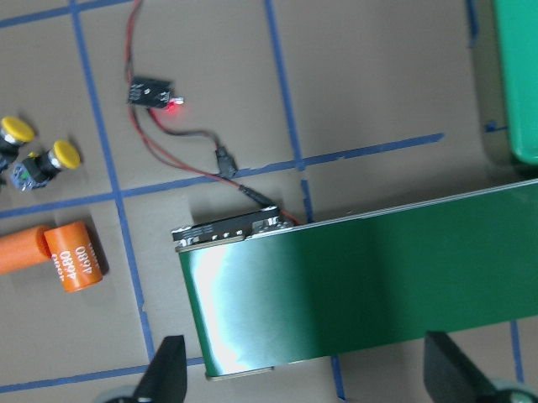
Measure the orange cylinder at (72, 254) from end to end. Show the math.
Real size: about 7.9 cm
Edge pixels: (63, 226), (84, 287)
Apparent size = sqrt((84 - 63)^2 + (287 - 226)^2) = 65 px
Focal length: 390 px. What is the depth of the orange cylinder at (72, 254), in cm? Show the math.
Distance = focal length * real size / apparent size = 390 * 7.9 / 65 = 47.4 cm
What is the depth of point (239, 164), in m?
0.502
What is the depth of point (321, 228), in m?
0.434
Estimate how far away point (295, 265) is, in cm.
43.9
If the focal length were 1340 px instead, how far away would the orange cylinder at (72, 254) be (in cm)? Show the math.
Distance = focal length * real size / apparent size = 1340 * 7.9 / 65 = 162.9 cm
